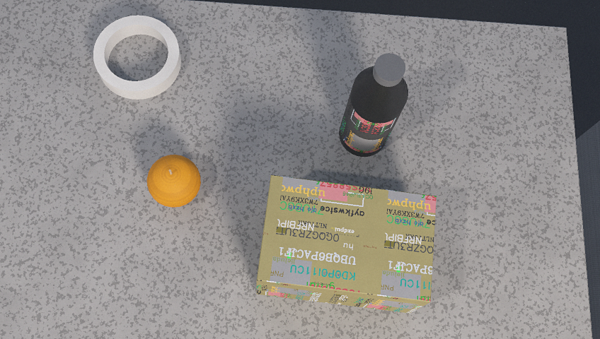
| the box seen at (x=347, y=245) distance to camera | 0.693 metres. |
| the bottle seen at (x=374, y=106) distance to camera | 0.701 metres. |
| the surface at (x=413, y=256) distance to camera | 0.693 metres. |
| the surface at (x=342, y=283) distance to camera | 0.681 metres. |
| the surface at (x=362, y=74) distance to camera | 0.710 metres. |
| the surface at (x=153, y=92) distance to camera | 0.827 metres. |
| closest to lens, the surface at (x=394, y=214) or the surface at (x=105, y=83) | The surface at (x=394, y=214). |
